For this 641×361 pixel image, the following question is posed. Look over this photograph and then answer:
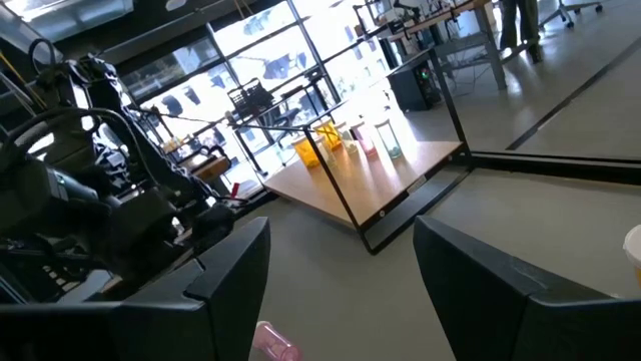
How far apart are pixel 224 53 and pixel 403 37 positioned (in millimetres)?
1830

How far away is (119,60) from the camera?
3182mm

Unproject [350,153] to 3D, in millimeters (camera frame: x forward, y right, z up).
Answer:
(647, 62, 49)

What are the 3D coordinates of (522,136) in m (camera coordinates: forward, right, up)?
(2.007, 1.264, 0.258)

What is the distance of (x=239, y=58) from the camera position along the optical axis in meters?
3.362

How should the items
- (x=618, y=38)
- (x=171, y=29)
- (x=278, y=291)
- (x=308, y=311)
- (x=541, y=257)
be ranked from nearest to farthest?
(x=541, y=257) → (x=308, y=311) → (x=278, y=291) → (x=618, y=38) → (x=171, y=29)

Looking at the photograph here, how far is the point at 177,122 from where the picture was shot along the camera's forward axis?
3.398 metres

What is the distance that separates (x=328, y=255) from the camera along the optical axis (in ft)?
1.503

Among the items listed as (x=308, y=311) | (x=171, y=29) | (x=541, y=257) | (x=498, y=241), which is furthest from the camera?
(x=171, y=29)

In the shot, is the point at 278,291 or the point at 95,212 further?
the point at 278,291

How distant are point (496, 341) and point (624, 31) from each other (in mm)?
3797

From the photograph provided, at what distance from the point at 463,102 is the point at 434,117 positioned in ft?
0.978

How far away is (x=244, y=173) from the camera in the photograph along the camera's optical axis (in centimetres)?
356.9

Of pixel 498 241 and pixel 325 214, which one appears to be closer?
pixel 498 241

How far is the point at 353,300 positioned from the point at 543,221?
21.1 cm

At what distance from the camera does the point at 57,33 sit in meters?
2.743

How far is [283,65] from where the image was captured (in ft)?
11.262

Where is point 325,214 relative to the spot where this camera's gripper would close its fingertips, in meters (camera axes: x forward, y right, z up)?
(0.377, -0.001, -0.034)

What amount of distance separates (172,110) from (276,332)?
11.359 feet

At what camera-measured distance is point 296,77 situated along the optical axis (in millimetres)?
3478

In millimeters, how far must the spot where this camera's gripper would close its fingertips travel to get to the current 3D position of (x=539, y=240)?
283

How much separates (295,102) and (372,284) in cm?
330.8

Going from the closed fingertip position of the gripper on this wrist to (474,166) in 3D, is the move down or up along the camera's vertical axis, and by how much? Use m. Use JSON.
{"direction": "up", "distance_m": 0.035}

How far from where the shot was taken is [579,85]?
2232mm

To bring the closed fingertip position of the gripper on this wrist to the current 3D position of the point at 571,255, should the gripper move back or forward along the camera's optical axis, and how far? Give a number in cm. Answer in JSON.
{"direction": "forward", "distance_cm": 16.8}

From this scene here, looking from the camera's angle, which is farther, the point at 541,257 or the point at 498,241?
the point at 498,241

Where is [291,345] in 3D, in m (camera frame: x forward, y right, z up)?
(0.333, -0.028, -0.171)
